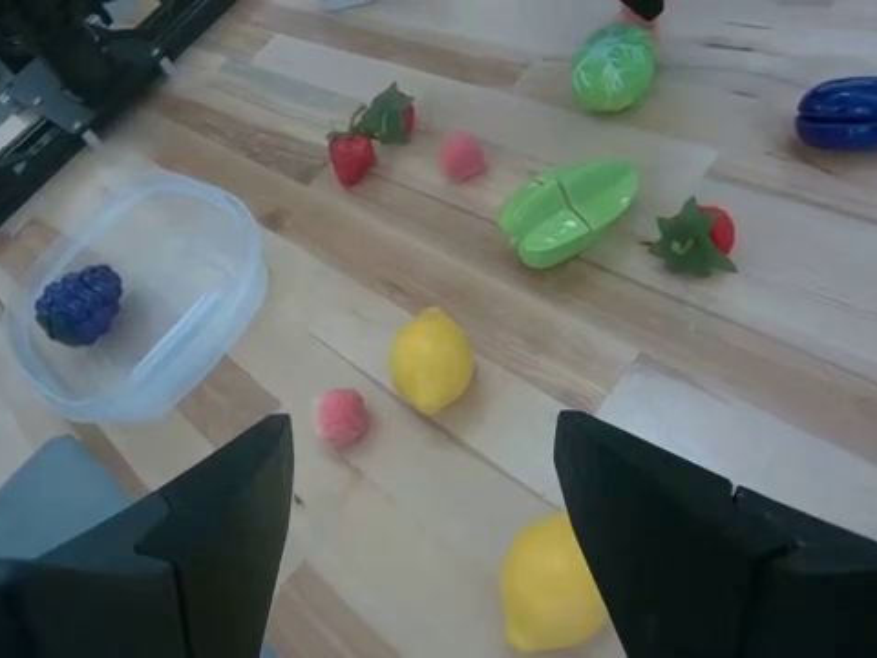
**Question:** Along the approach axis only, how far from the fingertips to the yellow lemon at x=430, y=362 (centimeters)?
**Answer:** 16.8 centimeters

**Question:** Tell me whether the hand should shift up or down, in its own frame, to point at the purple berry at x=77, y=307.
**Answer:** Down

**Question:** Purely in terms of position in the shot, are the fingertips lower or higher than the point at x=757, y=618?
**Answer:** Higher

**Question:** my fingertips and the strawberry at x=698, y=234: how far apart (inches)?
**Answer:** 9.1 inches

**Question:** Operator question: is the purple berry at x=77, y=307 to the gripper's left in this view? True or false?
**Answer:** True

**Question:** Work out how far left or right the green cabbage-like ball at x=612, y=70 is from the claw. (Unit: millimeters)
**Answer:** 129 millimeters to the right

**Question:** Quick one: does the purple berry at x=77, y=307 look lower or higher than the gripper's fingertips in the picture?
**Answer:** Higher

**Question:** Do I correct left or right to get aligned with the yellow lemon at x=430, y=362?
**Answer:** Right

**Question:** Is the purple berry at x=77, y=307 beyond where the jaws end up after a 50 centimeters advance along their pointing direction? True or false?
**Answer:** False

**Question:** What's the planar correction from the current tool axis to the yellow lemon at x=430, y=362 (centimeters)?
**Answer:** 1.8 centimeters to the right, then 5.9 centimeters down

